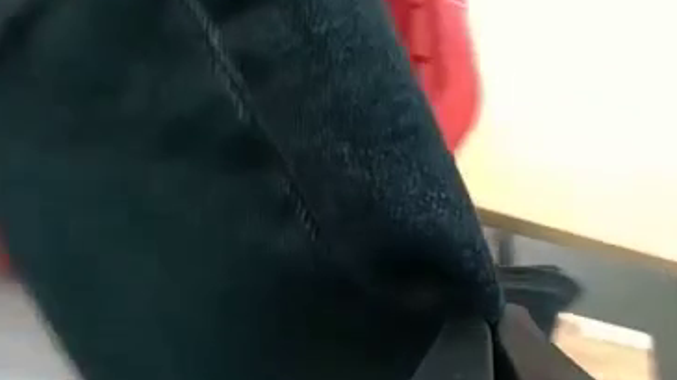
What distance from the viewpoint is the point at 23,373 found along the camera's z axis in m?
0.357

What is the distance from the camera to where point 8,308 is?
37.3cm

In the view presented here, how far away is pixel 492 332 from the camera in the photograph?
0.088m

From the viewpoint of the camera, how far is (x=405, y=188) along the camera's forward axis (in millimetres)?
114

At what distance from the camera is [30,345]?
36.6cm

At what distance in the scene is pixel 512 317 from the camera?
3.66 inches

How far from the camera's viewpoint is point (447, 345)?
8.2 cm
